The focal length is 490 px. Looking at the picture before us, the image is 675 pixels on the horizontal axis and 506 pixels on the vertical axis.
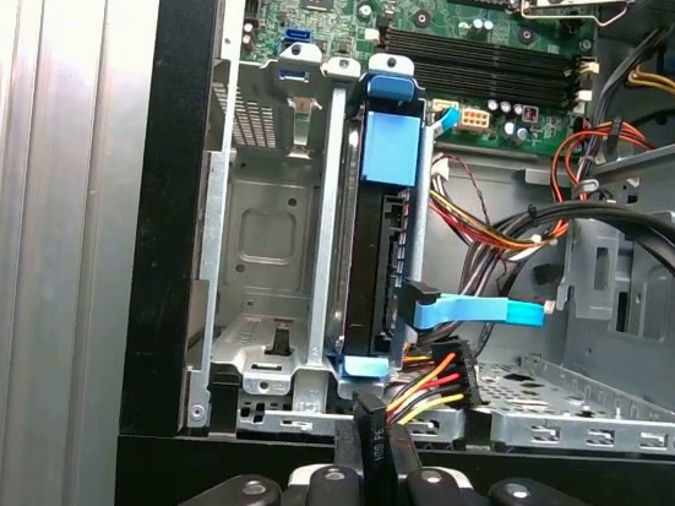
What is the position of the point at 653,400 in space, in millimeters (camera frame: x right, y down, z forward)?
(172, 80, 259)

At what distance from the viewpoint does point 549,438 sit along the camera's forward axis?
178 millimetres

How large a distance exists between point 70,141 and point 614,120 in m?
0.359

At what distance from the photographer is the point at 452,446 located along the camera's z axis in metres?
0.173

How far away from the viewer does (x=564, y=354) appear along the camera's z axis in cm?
35.7

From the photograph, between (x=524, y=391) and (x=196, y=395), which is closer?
(x=196, y=395)

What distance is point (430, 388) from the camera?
0.181 metres

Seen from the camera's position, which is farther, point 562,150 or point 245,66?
point 562,150

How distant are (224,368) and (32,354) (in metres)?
0.224

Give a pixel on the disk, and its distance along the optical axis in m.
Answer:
(385, 255), 0.188 m

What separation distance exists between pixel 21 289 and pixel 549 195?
375 mm

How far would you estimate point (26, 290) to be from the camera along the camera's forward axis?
0.322 metres

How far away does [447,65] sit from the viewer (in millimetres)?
331

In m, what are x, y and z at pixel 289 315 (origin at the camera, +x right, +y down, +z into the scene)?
(-0.033, 0.043, 0.335)

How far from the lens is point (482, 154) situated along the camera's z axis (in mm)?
349

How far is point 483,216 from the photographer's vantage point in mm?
351

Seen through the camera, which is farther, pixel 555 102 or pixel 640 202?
pixel 555 102

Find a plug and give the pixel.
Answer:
(458,374)

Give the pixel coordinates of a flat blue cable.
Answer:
(477, 313)

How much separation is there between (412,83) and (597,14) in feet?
0.783
